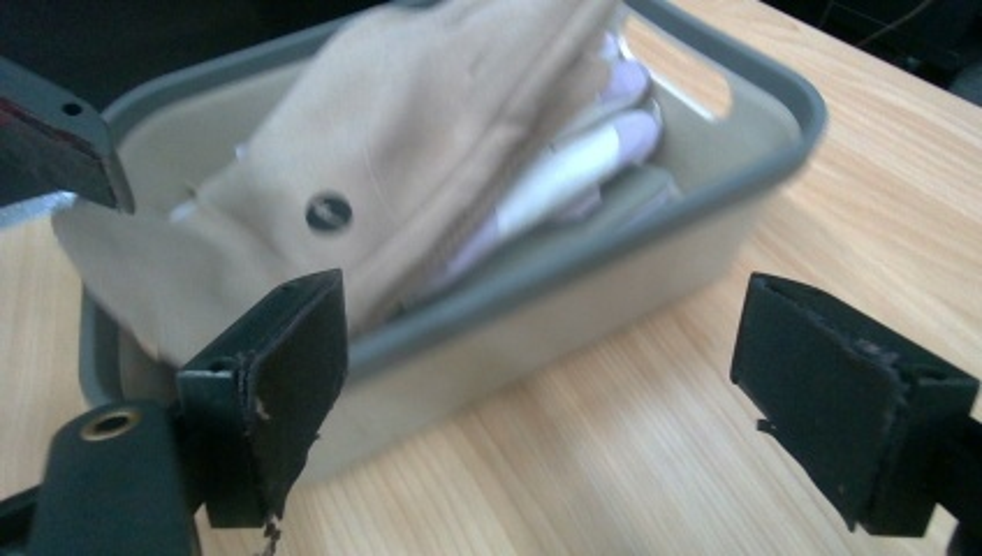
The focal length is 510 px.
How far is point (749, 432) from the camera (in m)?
0.203
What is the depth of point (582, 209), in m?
0.233
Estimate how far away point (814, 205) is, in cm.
27.0
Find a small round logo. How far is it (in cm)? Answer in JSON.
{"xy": [330, 209], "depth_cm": 18.6}
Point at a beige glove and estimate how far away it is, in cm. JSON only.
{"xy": [441, 89], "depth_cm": 19.5}
